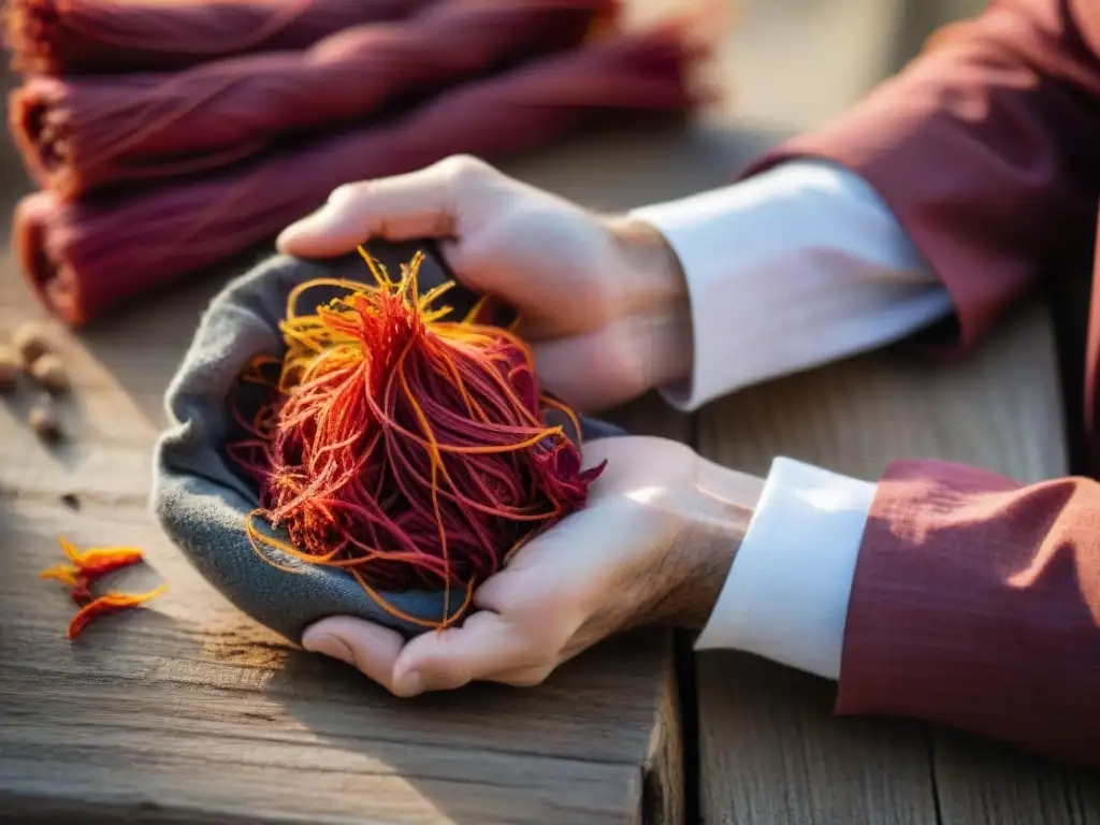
(1) How much distance separates the camera from the bundle of saffron threads at pixel [406, 444]? Use millimeters.
Solution: Approx. 641 mm
(2) Which one is farther, camera-wise: the gray cloth pouch or the white shirt cuff at pixel [792, 275]?
Solution: The white shirt cuff
(3) Give the depth of the rolled red cloth at pixel [300, 179] relative to the camera. Use millimeters.
Solution: Approx. 837 mm
(4) Is distance camera to the spot at [826, 284] smaller than 1000 mm? (Y/N)
Solution: Y
(5) Compute the depth of the spot at [403, 196] in camera coordinates. Use millimeters.
Solution: Approx. 699 mm
(6) what depth is the spot at [452, 258] at
Use millimeters.
Solution: Approx. 711 mm
(7) I want to know how far the spot at [380, 366] is from the camera. Use millimeters.
Solution: Approx. 636 mm
(8) what is distance between the bundle of saffron threads at pixel [406, 444] and the gray cloth pouch at pixel [228, 494]
Use millimeters.
Solution: Approx. 75 mm
